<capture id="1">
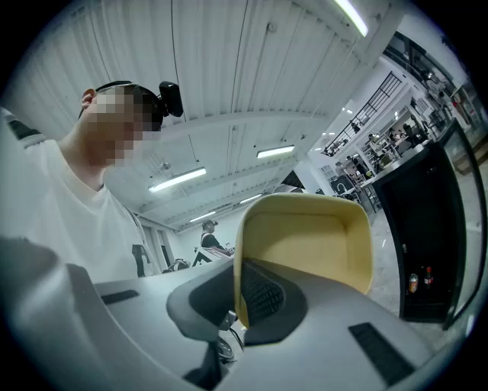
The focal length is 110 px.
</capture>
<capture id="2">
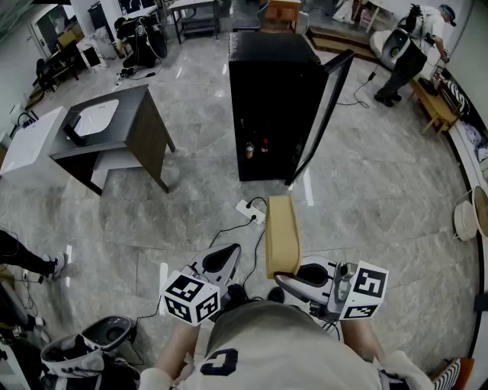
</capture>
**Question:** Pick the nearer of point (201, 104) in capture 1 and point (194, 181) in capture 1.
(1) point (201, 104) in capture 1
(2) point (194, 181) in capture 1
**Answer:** (1)

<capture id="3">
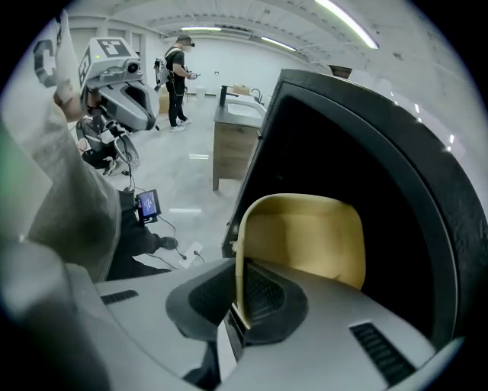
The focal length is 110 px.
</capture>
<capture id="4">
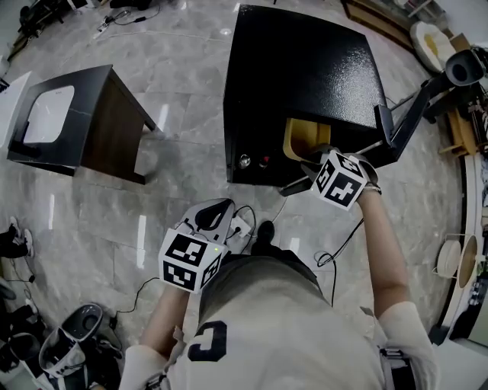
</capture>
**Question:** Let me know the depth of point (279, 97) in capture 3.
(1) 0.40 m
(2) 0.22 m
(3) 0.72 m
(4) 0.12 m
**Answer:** (4)

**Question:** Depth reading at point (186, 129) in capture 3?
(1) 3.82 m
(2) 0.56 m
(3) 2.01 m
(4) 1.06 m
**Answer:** (3)

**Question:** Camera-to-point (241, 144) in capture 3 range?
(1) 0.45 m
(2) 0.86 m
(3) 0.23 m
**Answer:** (2)

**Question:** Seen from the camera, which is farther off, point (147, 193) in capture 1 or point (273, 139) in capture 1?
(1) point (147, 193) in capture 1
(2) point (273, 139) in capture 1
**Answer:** (2)

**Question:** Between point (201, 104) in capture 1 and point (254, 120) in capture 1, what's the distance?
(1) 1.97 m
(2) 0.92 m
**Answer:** (2)

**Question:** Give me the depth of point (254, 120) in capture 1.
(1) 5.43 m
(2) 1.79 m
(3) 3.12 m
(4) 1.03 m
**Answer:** (2)

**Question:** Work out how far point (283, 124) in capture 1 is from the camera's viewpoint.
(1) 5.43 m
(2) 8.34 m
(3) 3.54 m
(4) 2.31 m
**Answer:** (4)

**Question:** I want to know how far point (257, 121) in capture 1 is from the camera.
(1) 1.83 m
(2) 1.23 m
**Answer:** (1)

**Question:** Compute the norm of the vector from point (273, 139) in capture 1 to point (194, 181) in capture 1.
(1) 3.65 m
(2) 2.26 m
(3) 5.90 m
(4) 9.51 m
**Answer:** (2)

